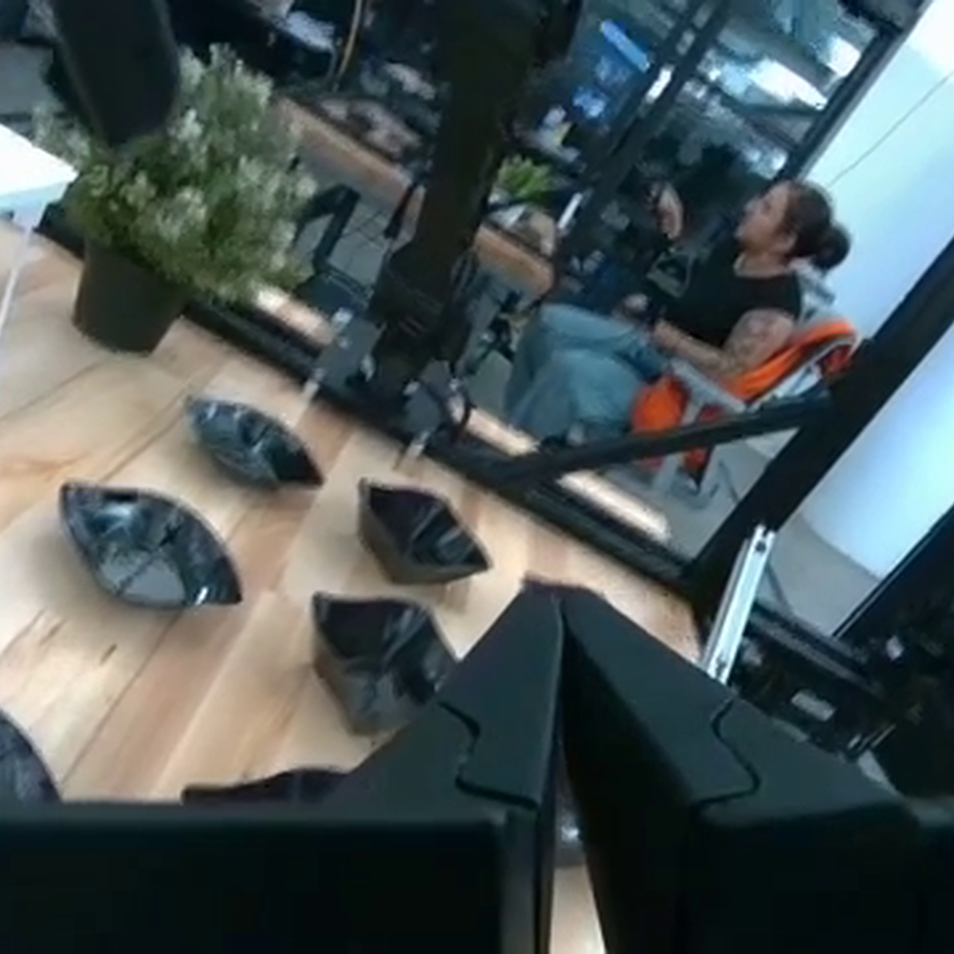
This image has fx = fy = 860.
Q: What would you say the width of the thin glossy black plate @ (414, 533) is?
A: 3.3 in.
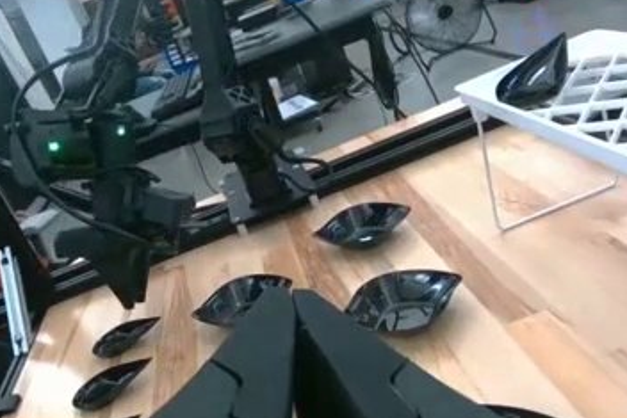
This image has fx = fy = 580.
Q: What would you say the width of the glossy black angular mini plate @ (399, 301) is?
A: 3.5 in.
